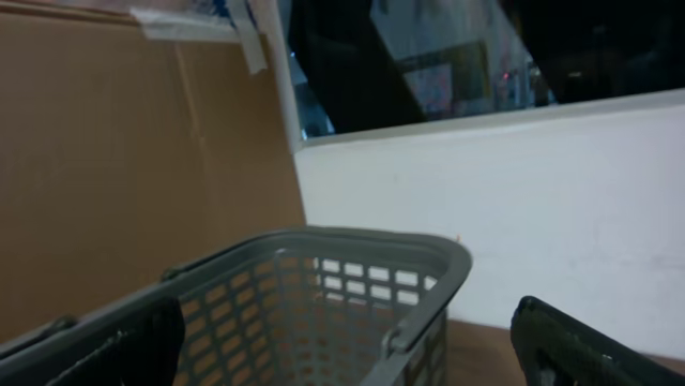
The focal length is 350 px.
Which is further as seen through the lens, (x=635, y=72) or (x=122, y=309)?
(x=635, y=72)

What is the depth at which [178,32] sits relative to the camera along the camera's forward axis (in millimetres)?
567

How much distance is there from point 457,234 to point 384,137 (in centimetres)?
22.7

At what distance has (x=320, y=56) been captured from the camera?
2.473ft

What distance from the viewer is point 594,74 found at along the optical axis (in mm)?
510

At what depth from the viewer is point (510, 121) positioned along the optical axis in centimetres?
55.8

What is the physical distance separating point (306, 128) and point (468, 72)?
37.7 cm

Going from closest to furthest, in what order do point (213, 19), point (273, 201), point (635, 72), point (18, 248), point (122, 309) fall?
point (122, 309) → point (18, 248) → point (635, 72) → point (213, 19) → point (273, 201)

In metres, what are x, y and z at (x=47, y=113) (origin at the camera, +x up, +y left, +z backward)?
(0.099, 0.366, -0.423)

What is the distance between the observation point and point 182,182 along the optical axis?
565 millimetres

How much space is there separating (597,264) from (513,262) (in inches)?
4.67

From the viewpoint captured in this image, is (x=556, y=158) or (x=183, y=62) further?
(x=183, y=62)

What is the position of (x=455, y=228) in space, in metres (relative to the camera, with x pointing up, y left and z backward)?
(-0.064, -0.201, -0.633)

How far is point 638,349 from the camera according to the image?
0.519 m

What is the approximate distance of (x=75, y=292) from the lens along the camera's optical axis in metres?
0.441

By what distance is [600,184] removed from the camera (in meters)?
0.498

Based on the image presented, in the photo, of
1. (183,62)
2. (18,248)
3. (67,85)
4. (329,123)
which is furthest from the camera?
(329,123)

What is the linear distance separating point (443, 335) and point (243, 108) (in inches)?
21.76

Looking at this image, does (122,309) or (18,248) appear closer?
(122,309)

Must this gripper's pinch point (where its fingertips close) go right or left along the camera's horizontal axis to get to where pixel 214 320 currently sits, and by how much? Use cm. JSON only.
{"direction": "left", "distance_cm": 15.0}

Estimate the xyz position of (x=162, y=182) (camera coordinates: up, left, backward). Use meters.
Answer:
(0.017, 0.284, -0.537)

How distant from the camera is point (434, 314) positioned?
224 millimetres

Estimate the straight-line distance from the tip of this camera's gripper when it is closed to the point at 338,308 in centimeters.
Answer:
36.1

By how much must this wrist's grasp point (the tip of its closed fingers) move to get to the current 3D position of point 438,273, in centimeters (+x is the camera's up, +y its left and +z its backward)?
(-4.5, -9.2, -24.3)

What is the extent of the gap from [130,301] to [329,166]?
1.585 feet

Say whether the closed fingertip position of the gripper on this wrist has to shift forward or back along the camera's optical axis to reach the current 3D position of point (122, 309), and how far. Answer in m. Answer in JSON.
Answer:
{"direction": "forward", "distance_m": 0.231}

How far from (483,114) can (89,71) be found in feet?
1.974
